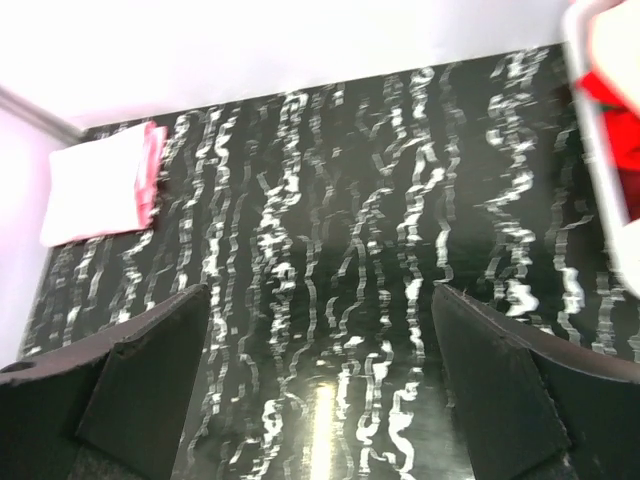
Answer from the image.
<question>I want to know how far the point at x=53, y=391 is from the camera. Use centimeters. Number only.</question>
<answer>6</answer>
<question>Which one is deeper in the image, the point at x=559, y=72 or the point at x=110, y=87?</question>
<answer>point at x=110, y=87</answer>
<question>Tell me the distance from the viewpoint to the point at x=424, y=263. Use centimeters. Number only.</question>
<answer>51</answer>
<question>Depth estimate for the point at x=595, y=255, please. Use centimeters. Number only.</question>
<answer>44</answer>
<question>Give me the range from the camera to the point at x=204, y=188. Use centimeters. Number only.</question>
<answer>68</answer>
